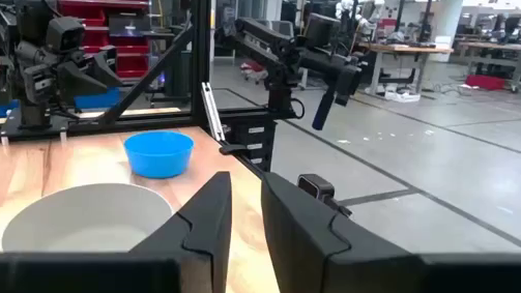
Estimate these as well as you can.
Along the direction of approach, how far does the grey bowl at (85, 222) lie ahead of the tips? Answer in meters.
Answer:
0.239 meters
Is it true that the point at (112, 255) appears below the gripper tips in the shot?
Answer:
yes
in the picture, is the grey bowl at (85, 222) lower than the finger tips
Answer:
yes
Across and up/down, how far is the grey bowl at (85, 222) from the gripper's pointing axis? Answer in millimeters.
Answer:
left by 167 millimeters and down by 181 millimeters
